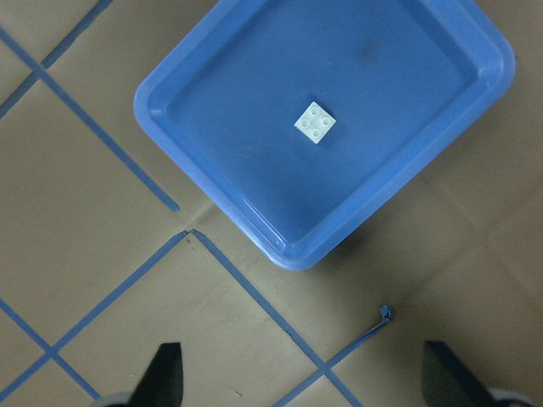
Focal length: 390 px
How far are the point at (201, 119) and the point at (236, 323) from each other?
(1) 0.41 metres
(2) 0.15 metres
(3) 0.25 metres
3
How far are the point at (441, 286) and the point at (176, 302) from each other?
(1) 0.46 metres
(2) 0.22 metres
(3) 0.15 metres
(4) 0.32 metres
4
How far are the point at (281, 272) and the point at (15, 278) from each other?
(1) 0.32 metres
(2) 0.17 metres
1
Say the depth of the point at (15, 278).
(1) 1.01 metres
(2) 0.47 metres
2
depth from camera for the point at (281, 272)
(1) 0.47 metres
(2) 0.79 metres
1
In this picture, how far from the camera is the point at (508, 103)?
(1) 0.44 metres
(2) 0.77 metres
1
